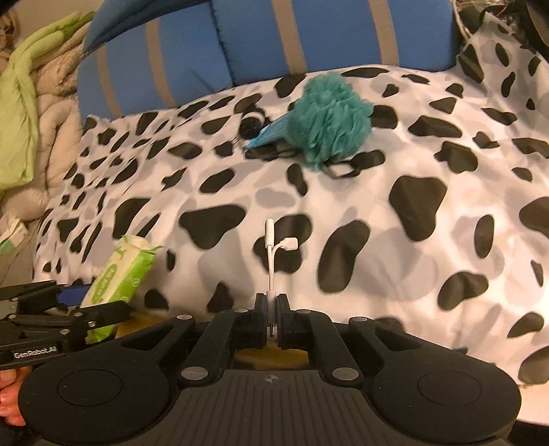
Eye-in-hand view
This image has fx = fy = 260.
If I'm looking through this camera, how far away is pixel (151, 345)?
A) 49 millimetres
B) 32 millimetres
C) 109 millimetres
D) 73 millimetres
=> D
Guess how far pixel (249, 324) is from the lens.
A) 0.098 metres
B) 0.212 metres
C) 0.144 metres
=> A
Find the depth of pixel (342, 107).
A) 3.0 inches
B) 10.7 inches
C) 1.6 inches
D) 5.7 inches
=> B
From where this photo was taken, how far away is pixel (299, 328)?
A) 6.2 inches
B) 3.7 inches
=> B
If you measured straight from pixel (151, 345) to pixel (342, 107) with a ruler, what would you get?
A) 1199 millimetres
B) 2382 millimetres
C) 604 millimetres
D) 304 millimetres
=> D
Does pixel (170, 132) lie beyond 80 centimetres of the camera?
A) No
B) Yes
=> A
